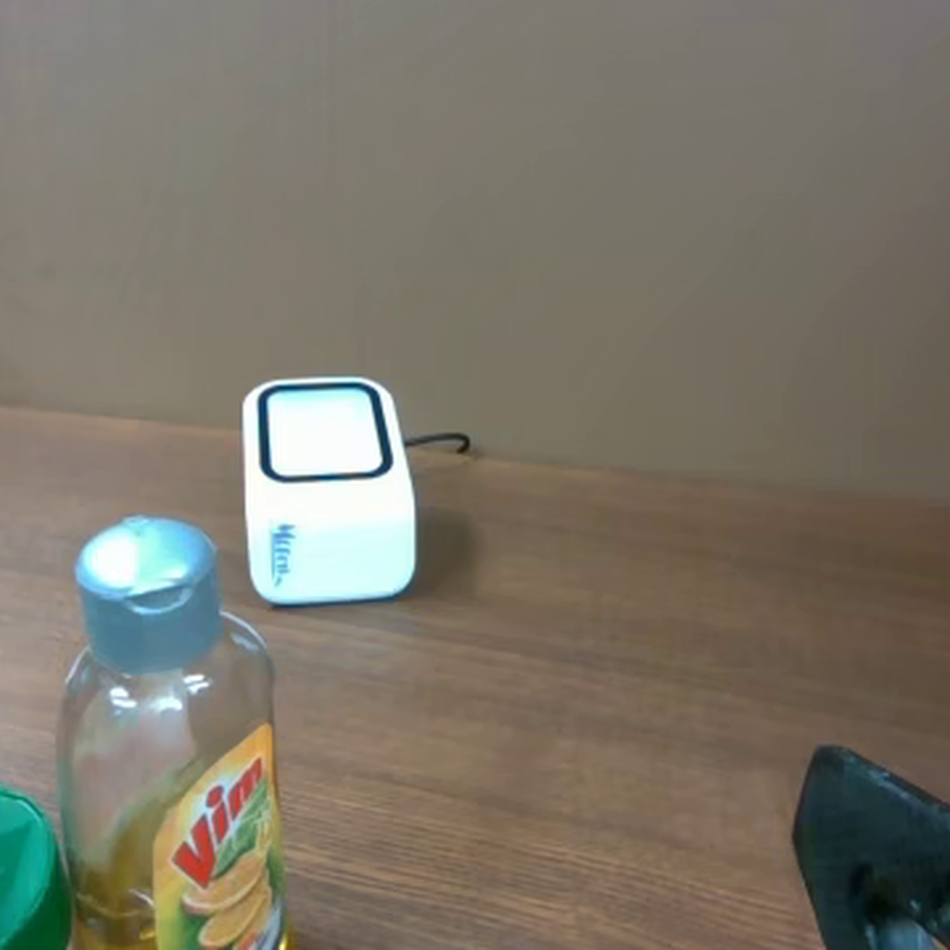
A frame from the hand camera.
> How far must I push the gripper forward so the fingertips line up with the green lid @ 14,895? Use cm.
7.1
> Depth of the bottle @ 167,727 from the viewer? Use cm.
19.9
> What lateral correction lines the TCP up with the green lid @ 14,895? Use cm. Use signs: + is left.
9.0
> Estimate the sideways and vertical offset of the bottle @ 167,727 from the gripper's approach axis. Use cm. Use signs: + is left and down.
(5.1, 6.5)
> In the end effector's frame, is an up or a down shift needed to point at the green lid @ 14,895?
down
